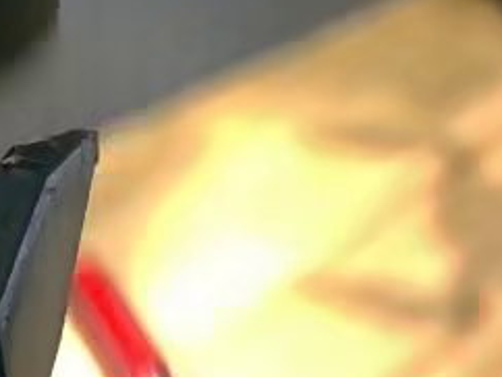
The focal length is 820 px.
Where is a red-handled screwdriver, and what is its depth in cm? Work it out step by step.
Location: (129, 359)
Edges: (105, 373), (152, 343)
Span in pixels = sqrt((152 - 105)**2 + (373 - 343)**2) = 56 px
Physical span ~ 2.3 cm
Distance from the camera = focal length * physical span / span in pixels = 820 * 2.3 / 56 = 33.7 cm
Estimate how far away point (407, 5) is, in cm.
49.9
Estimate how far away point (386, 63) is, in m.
0.477
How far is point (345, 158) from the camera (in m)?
0.430
